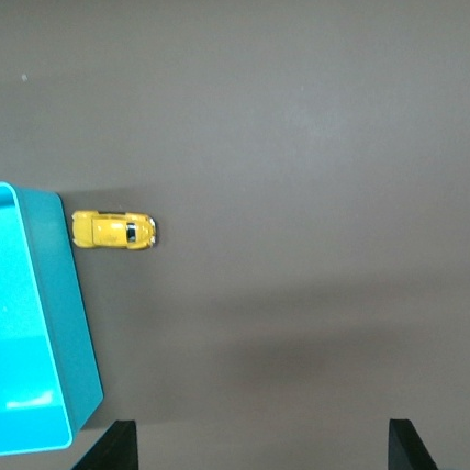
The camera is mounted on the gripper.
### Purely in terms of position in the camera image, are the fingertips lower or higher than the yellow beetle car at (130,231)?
The fingertips are lower in the camera image.

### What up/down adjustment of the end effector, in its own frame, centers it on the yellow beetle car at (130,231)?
Move the gripper 7.3cm up.

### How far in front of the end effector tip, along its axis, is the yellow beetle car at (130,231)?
38.7cm from the fingertips.

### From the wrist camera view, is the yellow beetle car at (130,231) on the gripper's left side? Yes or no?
yes

